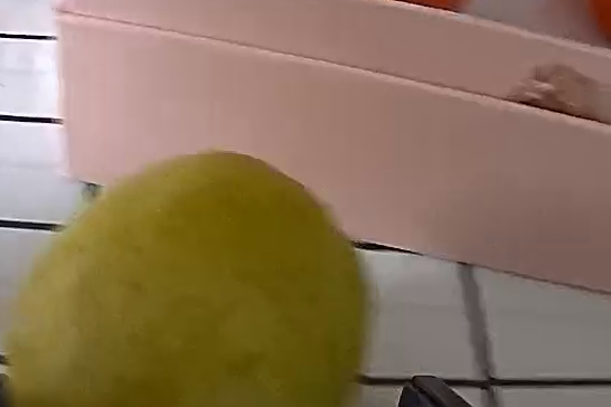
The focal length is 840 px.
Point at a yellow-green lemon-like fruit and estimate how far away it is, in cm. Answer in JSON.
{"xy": [187, 327], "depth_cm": 10.7}
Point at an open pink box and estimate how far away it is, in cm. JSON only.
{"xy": [422, 153], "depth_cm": 18.1}
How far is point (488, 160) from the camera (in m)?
0.18
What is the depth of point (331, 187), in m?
0.20
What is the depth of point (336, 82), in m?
0.17
